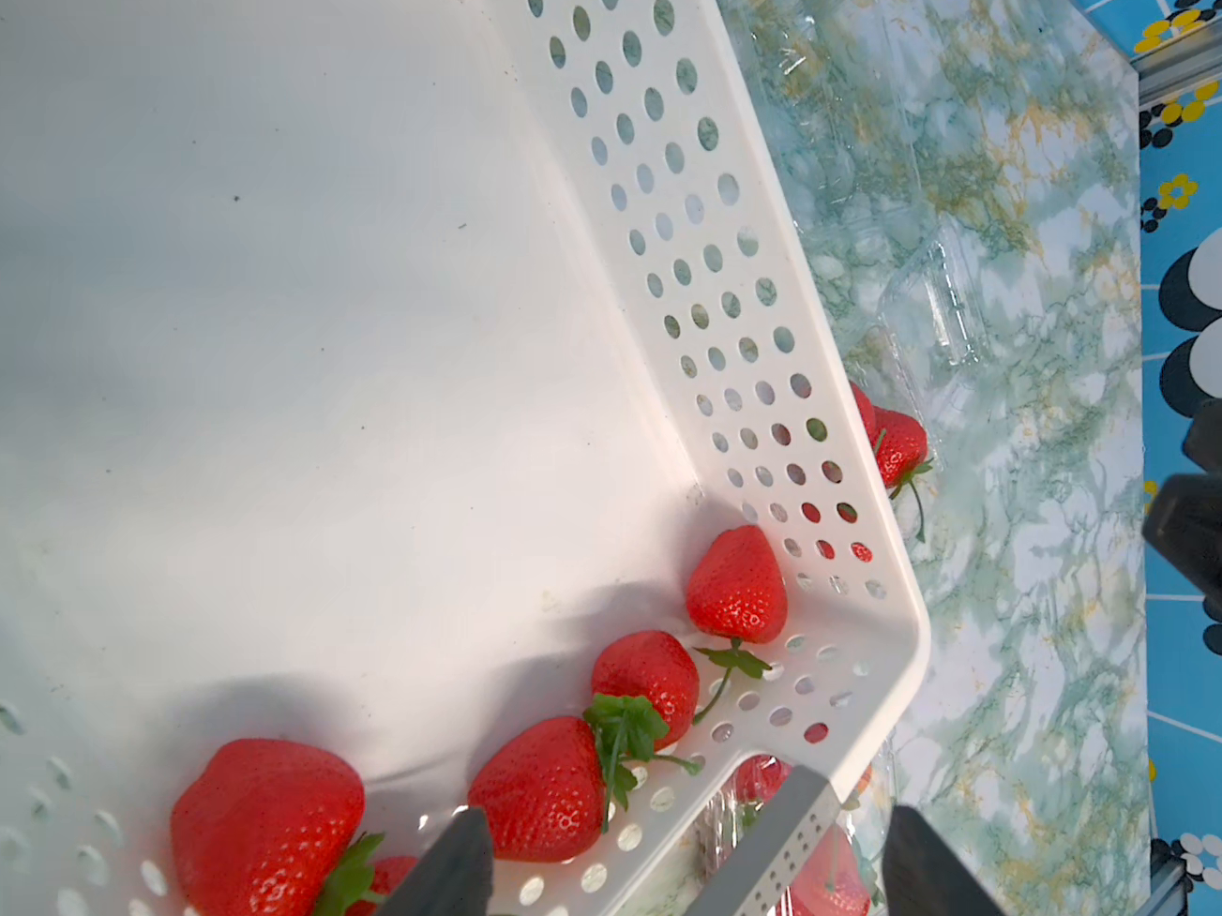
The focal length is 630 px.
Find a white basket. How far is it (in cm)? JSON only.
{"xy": [236, 427], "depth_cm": 17.1}
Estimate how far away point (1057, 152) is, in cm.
47.9
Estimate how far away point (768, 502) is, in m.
0.237
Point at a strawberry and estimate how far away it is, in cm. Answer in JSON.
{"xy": [267, 817], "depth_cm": 15.5}
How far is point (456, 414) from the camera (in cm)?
20.6
